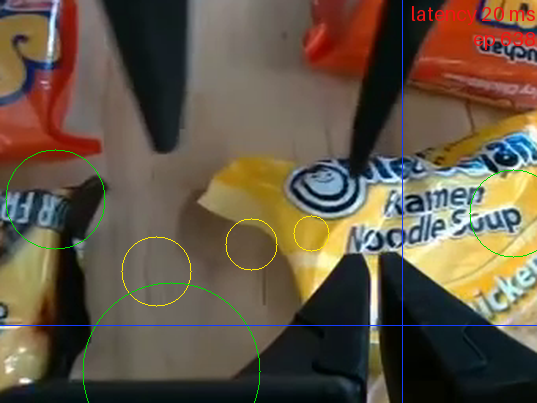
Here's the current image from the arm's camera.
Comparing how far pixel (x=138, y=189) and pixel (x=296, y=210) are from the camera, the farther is pixel (x=138, y=189).
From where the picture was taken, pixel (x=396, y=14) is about 10.9 cm away.
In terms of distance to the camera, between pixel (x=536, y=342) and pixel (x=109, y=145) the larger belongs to pixel (x=109, y=145).
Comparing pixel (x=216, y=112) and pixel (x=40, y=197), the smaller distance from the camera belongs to pixel (x=40, y=197).
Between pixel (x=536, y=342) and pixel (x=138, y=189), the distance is 13.8 cm.
